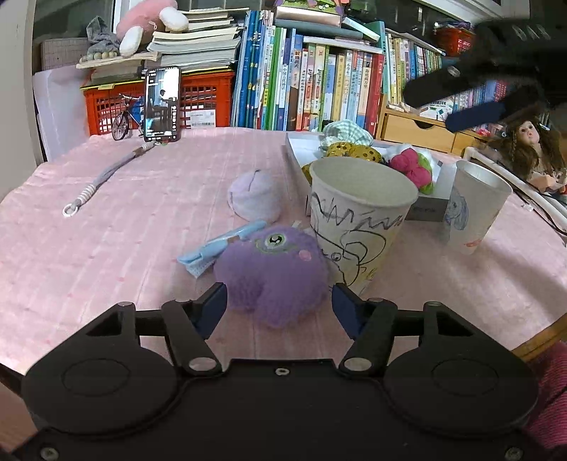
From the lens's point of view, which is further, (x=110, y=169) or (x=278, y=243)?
(x=110, y=169)

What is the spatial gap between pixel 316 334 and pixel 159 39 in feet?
1.991

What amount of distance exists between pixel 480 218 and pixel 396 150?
23.1cm

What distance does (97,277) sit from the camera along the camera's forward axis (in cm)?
17.9

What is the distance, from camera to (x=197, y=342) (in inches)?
2.70

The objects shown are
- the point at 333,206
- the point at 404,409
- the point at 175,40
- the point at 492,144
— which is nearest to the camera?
the point at 404,409

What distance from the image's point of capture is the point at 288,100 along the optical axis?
0.589 m

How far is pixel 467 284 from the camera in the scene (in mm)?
207

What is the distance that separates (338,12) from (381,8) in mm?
301

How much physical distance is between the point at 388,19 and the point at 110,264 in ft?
3.382

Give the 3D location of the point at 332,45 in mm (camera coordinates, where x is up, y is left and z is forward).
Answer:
(420, -119, 513)

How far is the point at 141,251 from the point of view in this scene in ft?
0.701

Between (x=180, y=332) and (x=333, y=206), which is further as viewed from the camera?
(x=333, y=206)

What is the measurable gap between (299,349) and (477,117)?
0.220 meters

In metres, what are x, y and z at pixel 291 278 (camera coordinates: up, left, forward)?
(-0.033, -0.006, 0.158)

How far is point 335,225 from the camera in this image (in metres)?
0.158

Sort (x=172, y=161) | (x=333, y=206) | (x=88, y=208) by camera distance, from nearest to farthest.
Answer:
1. (x=333, y=206)
2. (x=88, y=208)
3. (x=172, y=161)

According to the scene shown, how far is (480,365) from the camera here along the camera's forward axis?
4.7cm

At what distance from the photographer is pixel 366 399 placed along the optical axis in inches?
1.83

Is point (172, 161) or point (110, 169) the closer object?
point (110, 169)

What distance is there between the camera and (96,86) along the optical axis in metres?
0.434

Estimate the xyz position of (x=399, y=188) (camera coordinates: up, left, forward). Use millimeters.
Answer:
(26, -86, 178)

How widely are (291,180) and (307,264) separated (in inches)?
8.18
